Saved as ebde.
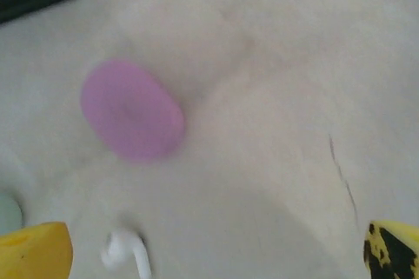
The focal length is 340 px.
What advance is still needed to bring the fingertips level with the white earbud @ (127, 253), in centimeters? 6.1
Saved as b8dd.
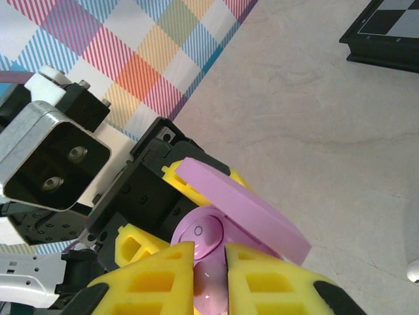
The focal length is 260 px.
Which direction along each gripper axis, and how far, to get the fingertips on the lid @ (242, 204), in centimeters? right: 0.9, then up: 2.7, then back: 0.5
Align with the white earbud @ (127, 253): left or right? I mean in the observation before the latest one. left
